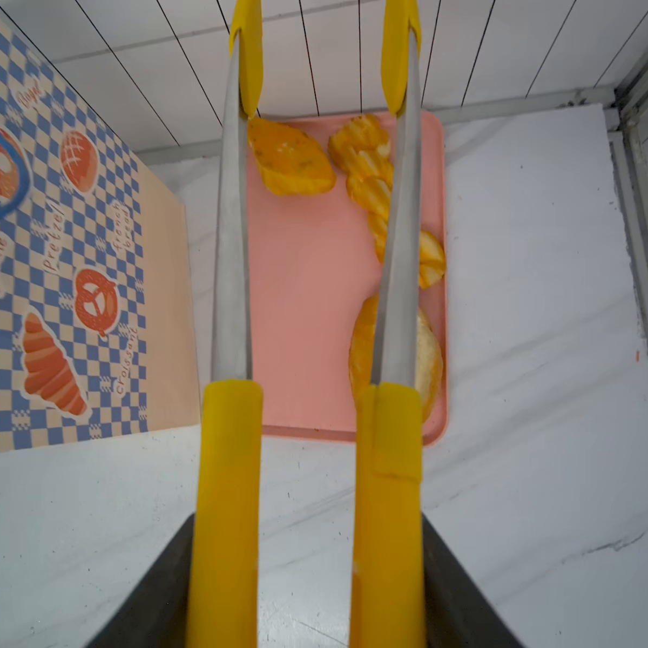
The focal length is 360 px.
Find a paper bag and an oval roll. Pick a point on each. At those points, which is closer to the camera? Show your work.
Paper bag: pixel (27, 280), depth: about 25.4 cm
Oval roll: pixel (290, 160), depth: about 42.1 cm
Compare the depths: 25.4 < 42.1
Answer: paper bag
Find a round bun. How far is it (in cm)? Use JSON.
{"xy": [431, 354], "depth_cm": 35.2}
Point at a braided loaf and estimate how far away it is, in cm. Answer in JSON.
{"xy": [368, 168], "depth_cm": 43.1}
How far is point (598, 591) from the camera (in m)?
0.339
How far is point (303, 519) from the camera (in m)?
0.397
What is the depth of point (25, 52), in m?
0.280
